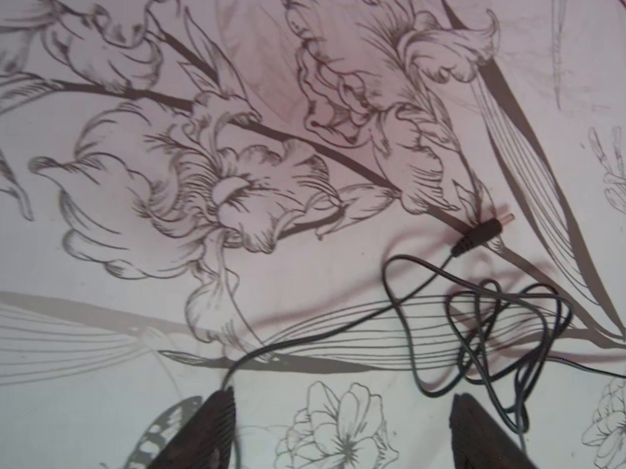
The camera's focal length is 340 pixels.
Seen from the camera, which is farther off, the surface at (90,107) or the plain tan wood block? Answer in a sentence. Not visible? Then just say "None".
None
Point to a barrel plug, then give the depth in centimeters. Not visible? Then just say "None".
(486,233), 15 cm
